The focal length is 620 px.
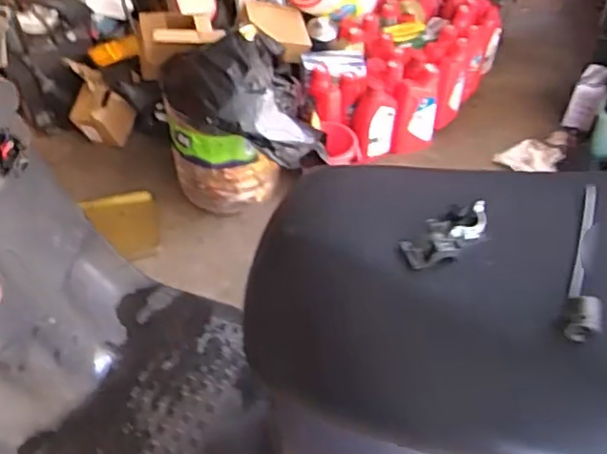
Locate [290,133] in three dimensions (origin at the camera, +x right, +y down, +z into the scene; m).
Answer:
(-0.028, -0.203, 1.344)

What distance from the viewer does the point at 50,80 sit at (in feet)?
5.832

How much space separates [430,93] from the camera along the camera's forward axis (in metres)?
1.700

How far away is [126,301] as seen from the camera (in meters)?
1.034

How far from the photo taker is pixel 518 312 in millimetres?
417

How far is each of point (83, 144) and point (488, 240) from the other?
1.565m

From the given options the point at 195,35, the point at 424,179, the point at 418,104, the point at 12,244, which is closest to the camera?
the point at 424,179

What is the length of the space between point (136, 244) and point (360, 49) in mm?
839

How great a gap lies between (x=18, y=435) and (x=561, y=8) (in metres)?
2.513

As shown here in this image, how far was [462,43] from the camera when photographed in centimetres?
178.2

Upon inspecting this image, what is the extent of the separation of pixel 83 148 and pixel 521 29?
69.10 inches

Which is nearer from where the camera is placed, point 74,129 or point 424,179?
point 424,179

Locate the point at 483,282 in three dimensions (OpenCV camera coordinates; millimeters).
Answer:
(126, 39, 436)

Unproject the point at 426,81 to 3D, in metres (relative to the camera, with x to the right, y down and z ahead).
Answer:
(0.333, -0.396, 1.696)

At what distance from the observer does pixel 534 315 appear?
16.26 inches

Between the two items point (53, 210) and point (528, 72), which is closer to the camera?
point (53, 210)

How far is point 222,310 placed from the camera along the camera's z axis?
1.011 meters

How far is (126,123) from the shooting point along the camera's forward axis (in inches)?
67.93

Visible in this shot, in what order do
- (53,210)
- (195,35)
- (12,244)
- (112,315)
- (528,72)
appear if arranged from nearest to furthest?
(12,244) → (53,210) → (112,315) → (195,35) → (528,72)

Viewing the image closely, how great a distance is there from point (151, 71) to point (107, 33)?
0.280 m

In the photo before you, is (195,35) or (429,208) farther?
(195,35)

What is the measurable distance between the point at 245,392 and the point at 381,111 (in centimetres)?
98.8

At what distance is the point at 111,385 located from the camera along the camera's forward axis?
0.923 m
